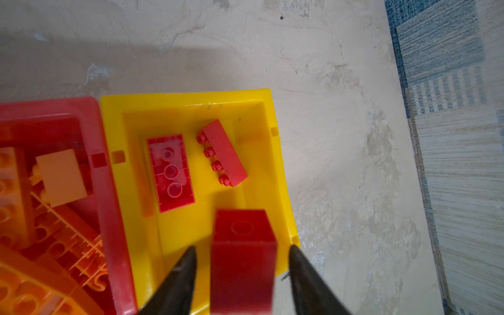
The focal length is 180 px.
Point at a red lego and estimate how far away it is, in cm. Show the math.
Pixel: (212, 137)
Edges: (205, 125), (237, 184)
Span in pixels = √((237 - 205)² + (184 - 125)²) = 67 px
Real span ≈ 6.3 cm
Depth = focal length × real span / span in pixels = 180 × 6.3 / 67 = 16.9 cm
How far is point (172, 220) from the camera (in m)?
0.180
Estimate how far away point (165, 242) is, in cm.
17.5
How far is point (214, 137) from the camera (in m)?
0.172
